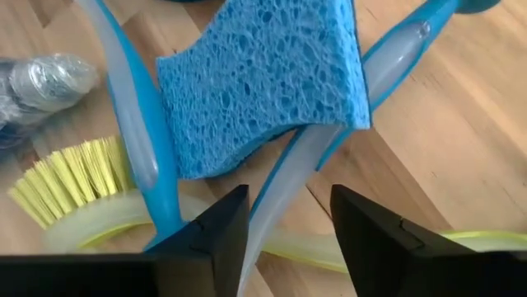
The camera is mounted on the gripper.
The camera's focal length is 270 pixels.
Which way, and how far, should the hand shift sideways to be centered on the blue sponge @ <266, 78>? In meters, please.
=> 0.011 m to the left
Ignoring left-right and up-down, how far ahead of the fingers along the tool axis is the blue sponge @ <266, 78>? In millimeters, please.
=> 6 mm
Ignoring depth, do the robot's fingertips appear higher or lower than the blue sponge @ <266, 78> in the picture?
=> lower
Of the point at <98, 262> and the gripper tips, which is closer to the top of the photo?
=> the gripper tips
